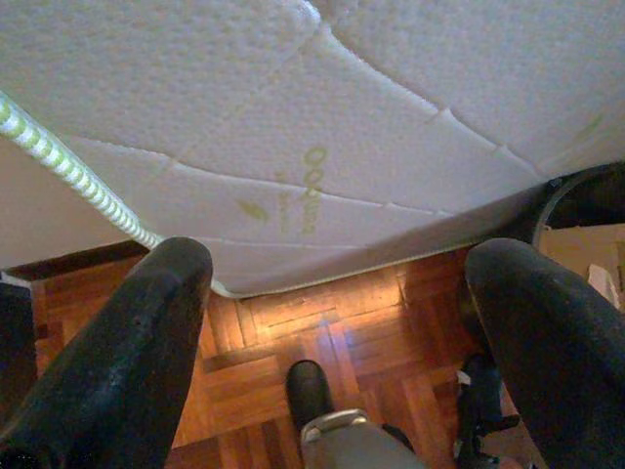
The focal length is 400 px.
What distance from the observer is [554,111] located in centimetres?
26.3

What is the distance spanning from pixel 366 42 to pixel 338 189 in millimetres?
144

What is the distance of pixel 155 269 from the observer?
0.254 feet

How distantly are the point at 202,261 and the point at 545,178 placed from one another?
43.9cm

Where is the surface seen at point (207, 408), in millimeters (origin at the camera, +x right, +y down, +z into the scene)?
(-168, 283, 635)

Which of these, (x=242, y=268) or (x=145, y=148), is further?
(x=242, y=268)

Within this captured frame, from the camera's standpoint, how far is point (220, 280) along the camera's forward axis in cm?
51.2

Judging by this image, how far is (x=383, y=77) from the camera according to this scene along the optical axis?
18.0 centimetres

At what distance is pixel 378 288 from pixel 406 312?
0.207 feet

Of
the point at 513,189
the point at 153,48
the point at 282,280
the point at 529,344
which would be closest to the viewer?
the point at 529,344

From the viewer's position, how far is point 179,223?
28.4cm

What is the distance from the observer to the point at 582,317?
0.06 metres

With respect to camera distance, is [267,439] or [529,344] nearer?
[529,344]

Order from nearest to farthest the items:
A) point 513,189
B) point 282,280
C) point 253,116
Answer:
point 253,116 < point 513,189 < point 282,280

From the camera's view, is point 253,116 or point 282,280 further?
point 282,280

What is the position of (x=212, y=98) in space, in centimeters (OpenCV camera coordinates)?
(-4.2, -5.8, 16.7)

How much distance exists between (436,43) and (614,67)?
0.14 metres

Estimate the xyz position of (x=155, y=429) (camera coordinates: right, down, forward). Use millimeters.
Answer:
(-27, 33, 67)

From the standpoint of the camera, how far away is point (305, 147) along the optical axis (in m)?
0.22

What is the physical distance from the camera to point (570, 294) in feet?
0.23

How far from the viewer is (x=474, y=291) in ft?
0.32

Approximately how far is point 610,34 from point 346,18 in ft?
0.49

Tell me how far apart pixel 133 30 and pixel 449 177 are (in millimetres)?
270
